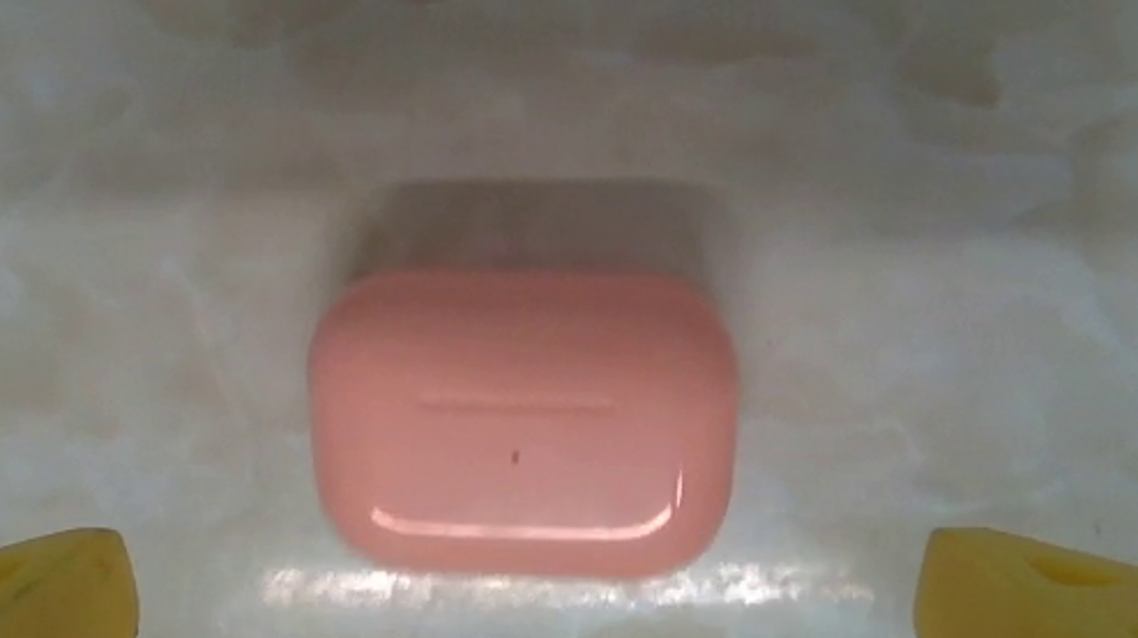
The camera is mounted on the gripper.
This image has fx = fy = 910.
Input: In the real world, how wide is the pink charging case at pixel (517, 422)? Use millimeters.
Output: Maybe 57 millimeters.
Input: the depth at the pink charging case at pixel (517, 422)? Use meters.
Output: It's 0.120 meters away.
